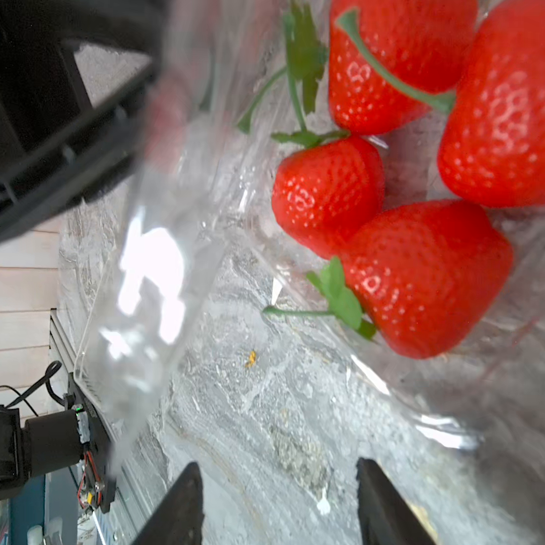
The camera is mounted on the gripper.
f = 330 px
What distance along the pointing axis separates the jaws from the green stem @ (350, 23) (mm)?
44 millimetres
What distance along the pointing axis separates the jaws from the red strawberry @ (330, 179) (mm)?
42 millimetres
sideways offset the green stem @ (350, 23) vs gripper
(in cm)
right 1.6 centimetres
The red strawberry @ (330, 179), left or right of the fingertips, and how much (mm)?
right 13 millimetres
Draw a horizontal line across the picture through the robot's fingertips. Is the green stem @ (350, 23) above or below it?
above
